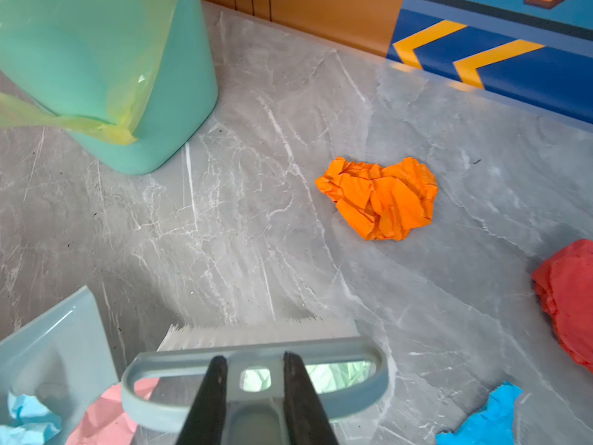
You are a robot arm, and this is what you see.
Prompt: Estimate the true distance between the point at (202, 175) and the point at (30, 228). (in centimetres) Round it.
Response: 22 centimetres or so.

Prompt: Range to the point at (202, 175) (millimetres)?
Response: Around 368 millimetres.

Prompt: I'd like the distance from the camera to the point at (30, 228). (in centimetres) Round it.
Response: 34 centimetres, roughly.

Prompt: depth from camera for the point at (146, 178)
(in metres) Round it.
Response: That's 0.37 metres.

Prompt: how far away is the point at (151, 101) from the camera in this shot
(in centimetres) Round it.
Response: 29 centimetres.

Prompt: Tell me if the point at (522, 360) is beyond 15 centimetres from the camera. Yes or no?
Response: Yes

